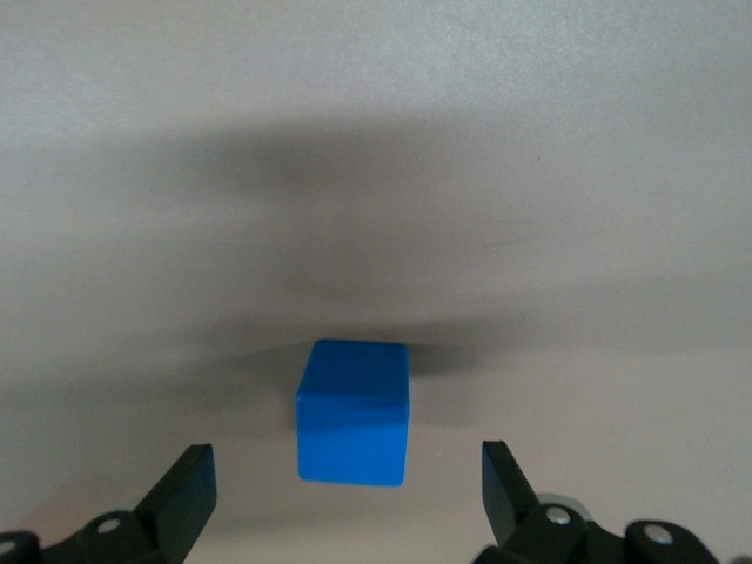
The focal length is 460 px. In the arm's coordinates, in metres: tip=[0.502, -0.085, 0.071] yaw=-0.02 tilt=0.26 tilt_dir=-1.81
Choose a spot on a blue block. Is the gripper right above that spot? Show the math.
Blue block: at (354, 393)
Where the gripper would land: (360, 374)
Error right in the picture ~ -0.003 m
Error up in the picture ~ -0.004 m
Picture right, in the arm's axes = (cos(yaw), sin(yaw)) = (cos(-0.02), sin(-0.02)) = (1.000, -0.020)
Picture up, in the arm's axes = (-sin(yaw), cos(yaw)) = (0.020, 1.000)
Move = error right * picture right + error up * picture up = -0.003 * (1.000, -0.020) + (-0.004) * (0.020, 1.000) = (-0.003, -0.004) m
Target = tip + move = (0.502, -0.085) + (-0.003, -0.004) = (0.499, -0.089) m
Distance to move = sqrt((-0.003)**2 + (-0.004)**2) = 0.005 m
Lined up (within 0.02 m)? 0.005 < 0.02, so yes
